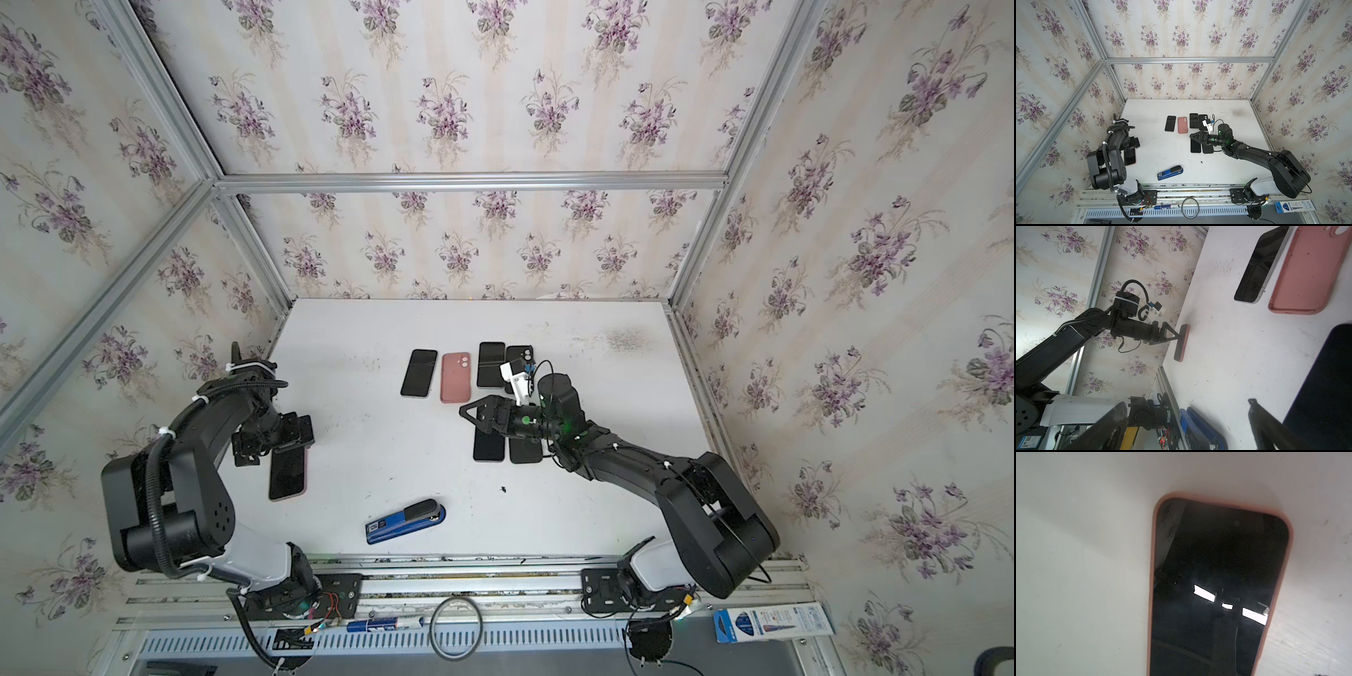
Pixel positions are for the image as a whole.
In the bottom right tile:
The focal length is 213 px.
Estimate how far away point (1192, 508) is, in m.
0.115
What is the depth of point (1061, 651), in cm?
16.7
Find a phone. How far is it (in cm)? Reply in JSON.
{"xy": [1216, 605], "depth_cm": 13.1}
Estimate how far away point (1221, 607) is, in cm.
13.1
